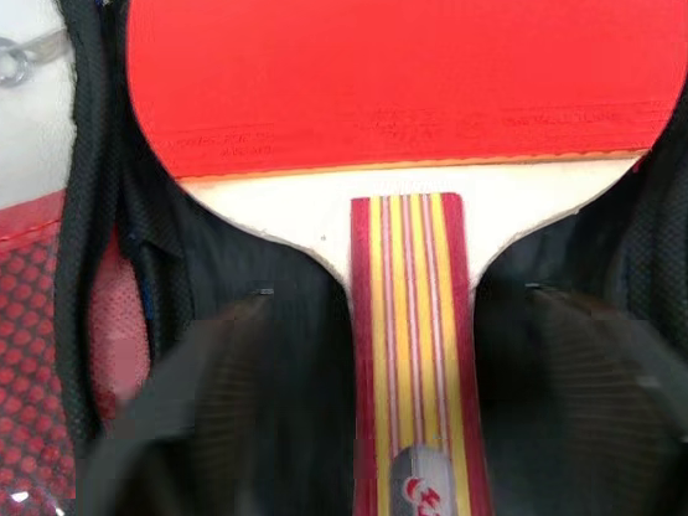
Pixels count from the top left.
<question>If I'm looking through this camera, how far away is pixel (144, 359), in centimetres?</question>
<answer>~12.2 cm</answer>
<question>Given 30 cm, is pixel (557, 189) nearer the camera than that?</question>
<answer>yes</answer>
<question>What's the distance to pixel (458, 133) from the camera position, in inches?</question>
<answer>~4.6 in</answer>
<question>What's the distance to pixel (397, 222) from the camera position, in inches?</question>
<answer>~4.4 in</answer>
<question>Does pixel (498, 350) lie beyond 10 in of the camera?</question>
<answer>no</answer>
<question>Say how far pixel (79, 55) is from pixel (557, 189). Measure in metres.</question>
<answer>~0.135 m</answer>
